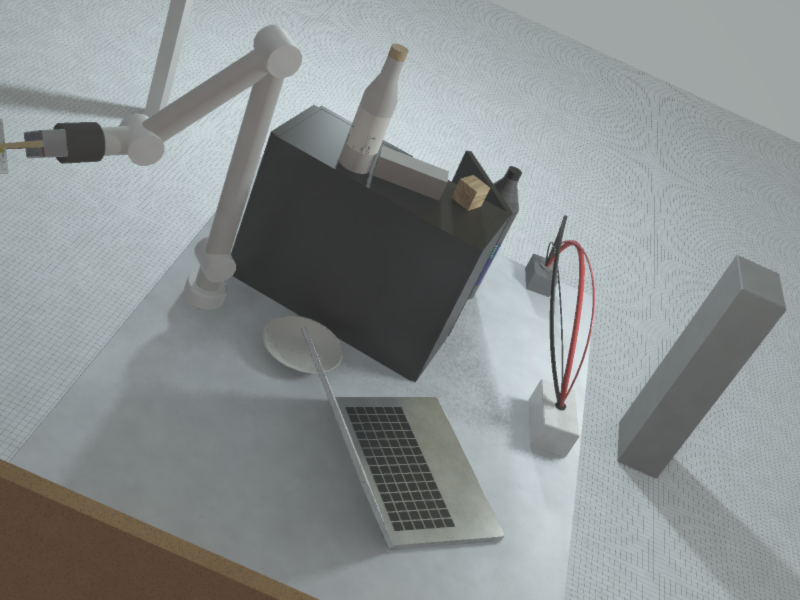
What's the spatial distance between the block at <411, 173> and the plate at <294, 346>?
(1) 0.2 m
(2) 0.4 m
2
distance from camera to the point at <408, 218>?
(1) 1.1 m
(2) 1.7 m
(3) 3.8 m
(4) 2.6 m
2
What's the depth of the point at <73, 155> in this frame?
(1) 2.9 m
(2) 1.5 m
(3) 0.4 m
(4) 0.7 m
2
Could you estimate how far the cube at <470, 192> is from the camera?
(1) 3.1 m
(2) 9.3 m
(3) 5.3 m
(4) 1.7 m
4
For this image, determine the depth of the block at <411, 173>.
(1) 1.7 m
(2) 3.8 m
1
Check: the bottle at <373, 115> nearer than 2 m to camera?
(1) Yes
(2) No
1
